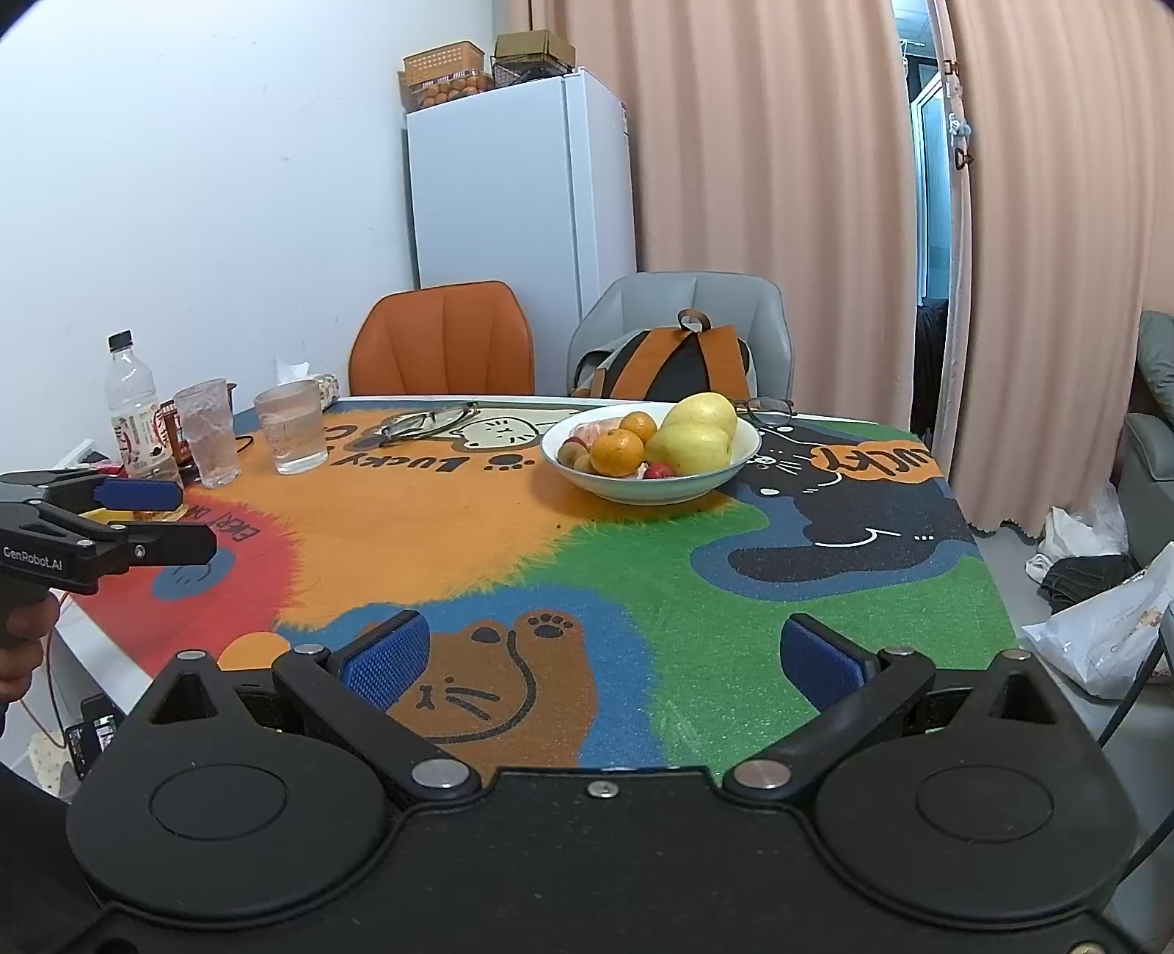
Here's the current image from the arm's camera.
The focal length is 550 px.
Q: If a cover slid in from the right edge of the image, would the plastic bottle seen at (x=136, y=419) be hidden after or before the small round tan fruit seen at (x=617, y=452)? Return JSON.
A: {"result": "after"}
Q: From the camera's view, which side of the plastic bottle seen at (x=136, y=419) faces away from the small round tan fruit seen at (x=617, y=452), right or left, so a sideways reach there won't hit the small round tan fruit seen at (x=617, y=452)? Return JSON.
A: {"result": "left"}
